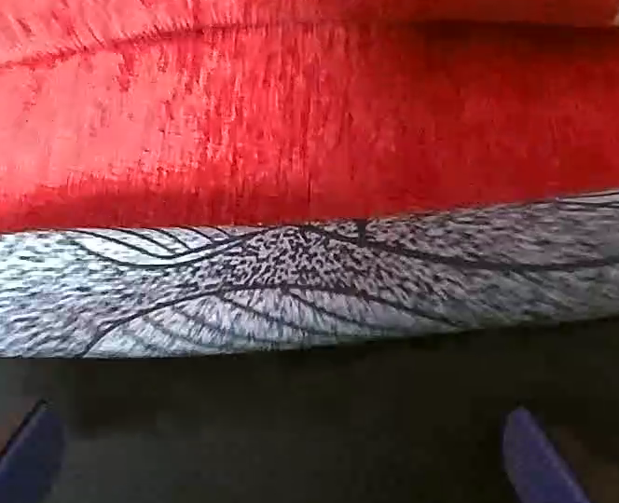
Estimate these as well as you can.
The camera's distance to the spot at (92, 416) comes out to 12 centimeters.
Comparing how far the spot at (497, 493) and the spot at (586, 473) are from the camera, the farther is the spot at (497, 493).
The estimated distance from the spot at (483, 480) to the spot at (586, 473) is 3 centimeters.
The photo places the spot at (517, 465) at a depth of 10 centimeters.
